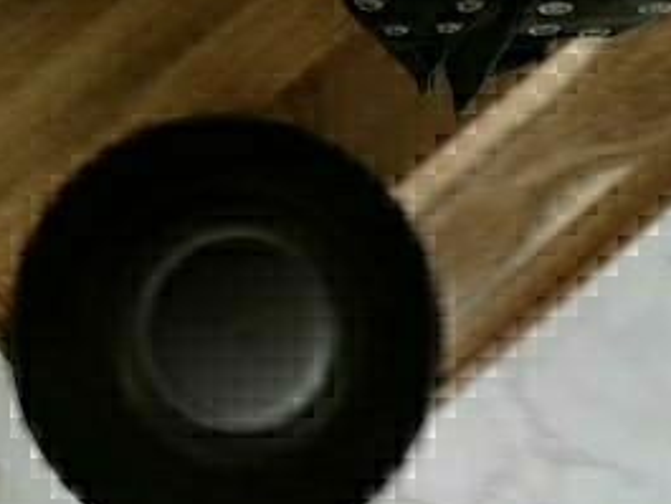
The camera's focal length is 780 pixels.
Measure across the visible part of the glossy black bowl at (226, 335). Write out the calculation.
Physical size ≈ 16.6 cm
Edge pixels: (11, 327), (436, 327)
Size in pixels = 436 - 11 = 425 px
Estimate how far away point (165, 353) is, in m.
0.361
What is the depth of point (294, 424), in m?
0.351
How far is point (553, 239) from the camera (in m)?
0.370
